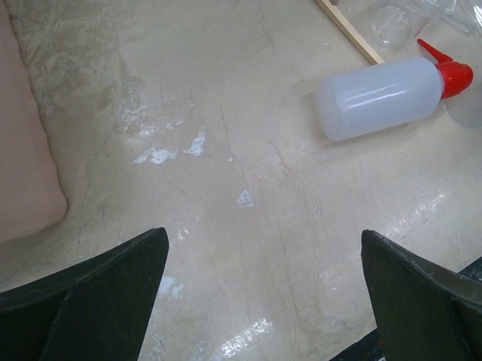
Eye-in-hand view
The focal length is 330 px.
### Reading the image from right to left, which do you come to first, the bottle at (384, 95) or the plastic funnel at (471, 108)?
the plastic funnel

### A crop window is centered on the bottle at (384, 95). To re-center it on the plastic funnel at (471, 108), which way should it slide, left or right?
right

